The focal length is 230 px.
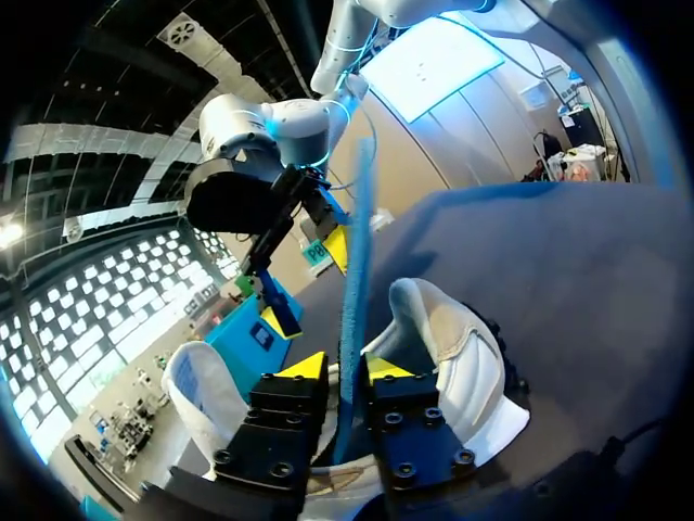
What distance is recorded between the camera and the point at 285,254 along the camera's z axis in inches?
96.89

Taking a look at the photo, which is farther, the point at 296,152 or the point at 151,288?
the point at 151,288

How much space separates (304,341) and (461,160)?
216.9 centimetres

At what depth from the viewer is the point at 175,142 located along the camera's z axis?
436.8cm

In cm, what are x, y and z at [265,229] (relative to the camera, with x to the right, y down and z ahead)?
(-8.0, -3.6, 21.7)

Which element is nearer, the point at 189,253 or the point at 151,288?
the point at 151,288

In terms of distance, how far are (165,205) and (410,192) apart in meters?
8.515

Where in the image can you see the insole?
(352, 271)

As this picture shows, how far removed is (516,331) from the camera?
0.506 ft

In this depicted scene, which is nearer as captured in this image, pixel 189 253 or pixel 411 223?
pixel 411 223

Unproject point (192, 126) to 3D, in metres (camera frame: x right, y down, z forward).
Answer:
(-4.228, -3.864, 4.415)

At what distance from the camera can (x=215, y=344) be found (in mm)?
331

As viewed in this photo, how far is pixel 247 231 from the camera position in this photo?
0.688ft

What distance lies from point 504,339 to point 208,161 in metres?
0.303

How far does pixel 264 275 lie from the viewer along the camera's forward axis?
22.5 cm

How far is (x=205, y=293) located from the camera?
347.0cm

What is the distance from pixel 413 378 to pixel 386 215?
164.5cm

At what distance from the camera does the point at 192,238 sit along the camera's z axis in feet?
23.717
